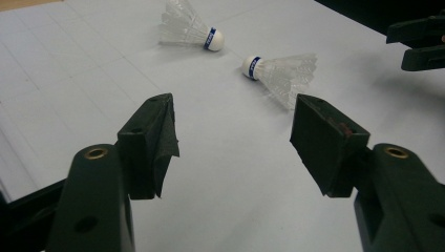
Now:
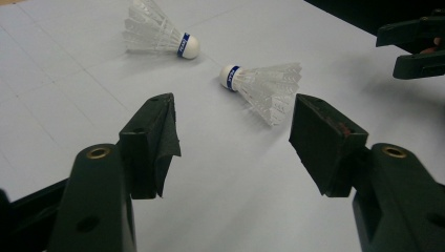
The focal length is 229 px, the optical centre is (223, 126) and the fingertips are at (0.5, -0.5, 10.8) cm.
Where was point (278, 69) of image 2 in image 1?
[296, 58]
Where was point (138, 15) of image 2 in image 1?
[173, 10]
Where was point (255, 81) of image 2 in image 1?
[275, 69]
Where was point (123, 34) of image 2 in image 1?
[159, 26]
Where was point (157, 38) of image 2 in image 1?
[188, 31]
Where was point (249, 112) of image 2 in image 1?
[268, 98]
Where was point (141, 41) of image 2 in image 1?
[173, 33]
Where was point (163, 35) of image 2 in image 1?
[192, 28]
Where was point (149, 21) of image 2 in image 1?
[182, 16]
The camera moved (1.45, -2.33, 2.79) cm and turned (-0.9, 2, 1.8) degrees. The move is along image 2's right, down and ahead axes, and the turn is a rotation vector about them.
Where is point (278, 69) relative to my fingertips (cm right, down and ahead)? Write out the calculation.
Match in image 1: (296, 58)
Lens distortion: small, but the point shifts too little to triangulate reliably
Estimated depth ≈ 20.2 cm
Right of the camera = (x − centre x) × depth ÷ focal length = (278 − 223) × 20.2 ÷ 229 = 4.9 cm
Down from the camera = (y − centre y) × depth ÷ focal length = (69 − 126) × 20.2 ÷ 229 = -5.0 cm
Offset = (right, down, depth) − fingertips = (4.9, -5.0, 20.2) − (0.5, -0.5, 10.8) = (4.4, -4.5, 9.4) cm
If I closed now, would that point be between the fingertips? no
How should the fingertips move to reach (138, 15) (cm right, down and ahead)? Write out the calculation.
Match in image 1: (173, 10)
Lens distortion: small
With the camera's turn undone = (173, 10) rotated by (0.9, -2, -1.8) degrees = (160, 6)
Disparity in x = 160 − 138 = 22 px
Pixels from centre = 160 − 223 = -63 px
Depth = (focal length × move right − pixels from centre × move ahead) ÷ disparity = (229 × 1.45 − (-63) × 2.79) ÷ 22 = (332.05 − (-175.77)) ÷ 22 = 507.82 ÷ 22 = 23.1 cm
Right of the camera ≈ -8.7 cm
Down from the camera ≈ -11.3 cm
Offset = (right, down, depth) − fingertips = (-8.7, -11.3, 23.1) − (0.5, -0.5, 10.8) = (-9.2, -10.8, 12.3) cm
If I closed now, would that point be between the fingertips? no
